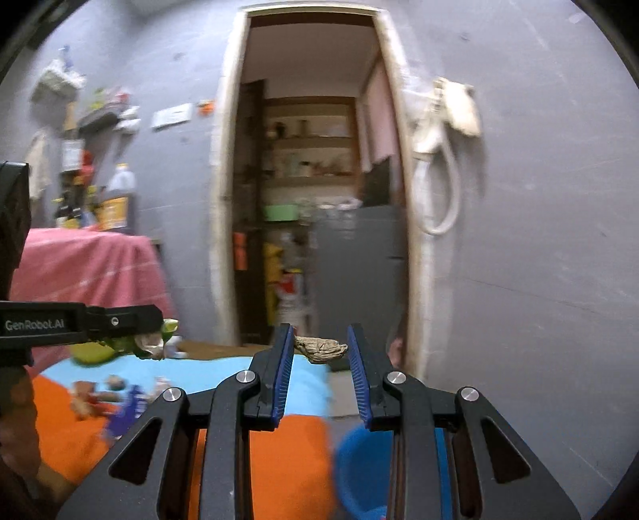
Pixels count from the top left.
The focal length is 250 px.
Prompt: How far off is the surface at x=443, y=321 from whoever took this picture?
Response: Estimated at 82 centimetres.

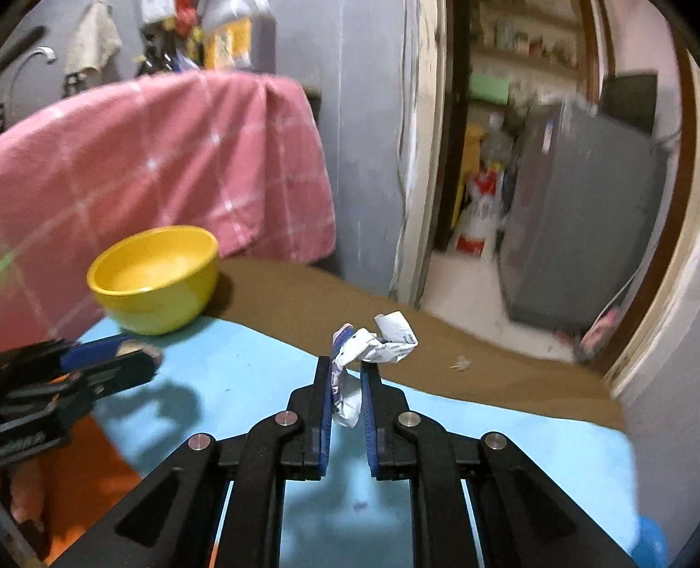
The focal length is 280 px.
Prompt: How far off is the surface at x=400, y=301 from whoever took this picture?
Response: Estimated at 72 centimetres.

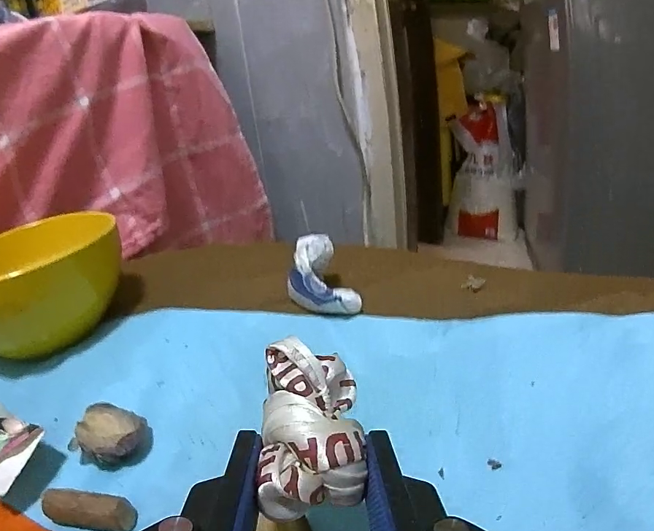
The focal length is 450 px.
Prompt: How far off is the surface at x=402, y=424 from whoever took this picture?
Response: Estimated at 17 centimetres.

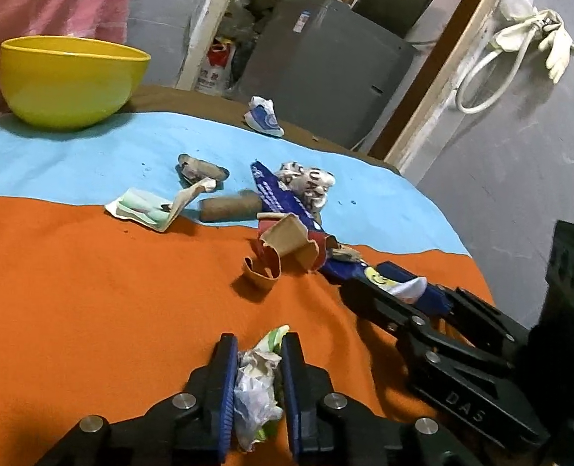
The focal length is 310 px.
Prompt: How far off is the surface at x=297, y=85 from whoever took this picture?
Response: Estimated at 107 centimetres.

